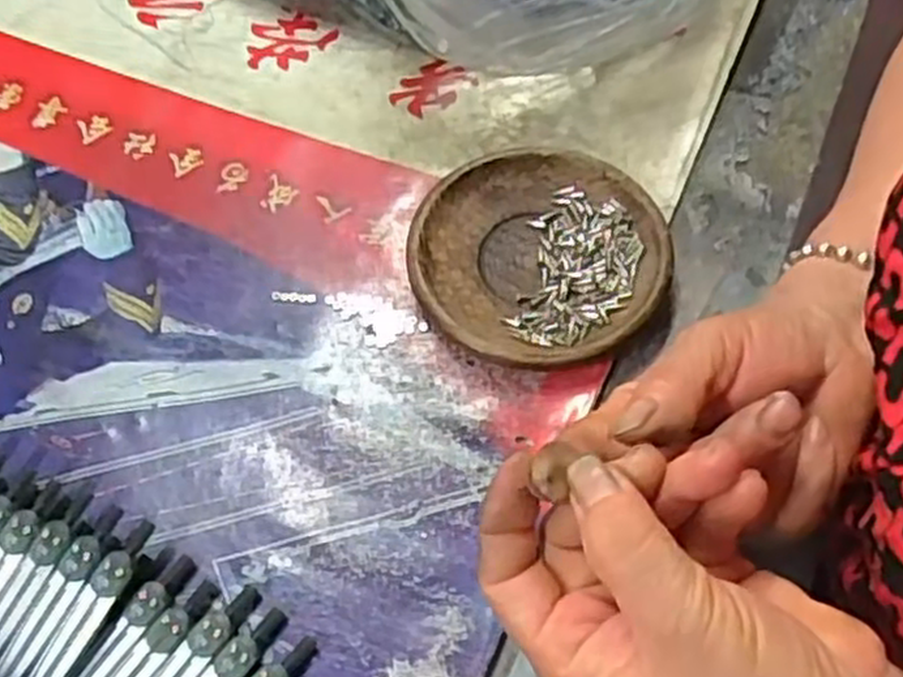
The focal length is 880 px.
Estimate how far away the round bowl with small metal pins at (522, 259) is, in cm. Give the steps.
Edge pixels: (405, 259), (673, 259)
True span ≈ 12.4 cm
Span in the image = 673 - 405 = 268 px
Distance = focal length * true span / span in the image = 880 * 12.4 / 268 = 40.7 cm
